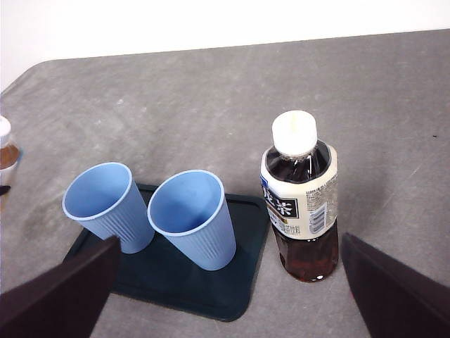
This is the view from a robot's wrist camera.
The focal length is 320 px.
Question: Is `depth(the blue cup at x=103, y=200) - depth(the dark tea bottle at x=299, y=167)` positive or negative?
Answer: positive

Question: If I poke the right side of the blue cup at x=103, y=200, as seen in the image, does it move closer to the dark tea bottle at x=299, y=167?
Answer: no

Question: If the dark tea bottle at x=299, y=167 were moved to the other side of the blue cup at x=103, y=200, which way would it travel in the picture, right or left?
Answer: left

Question: If the dark tea bottle at x=299, y=167 were perfectly sharp in this shot, would any blur on the blue cup at x=103, y=200 come from it being in front of the focus or behind the focus?
Answer: behind the focus

